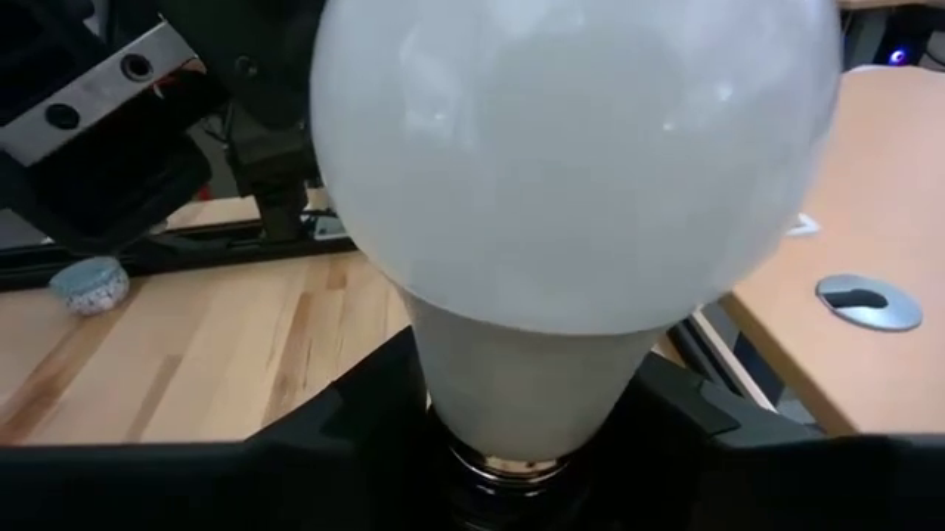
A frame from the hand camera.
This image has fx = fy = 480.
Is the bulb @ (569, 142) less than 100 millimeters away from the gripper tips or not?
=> Yes
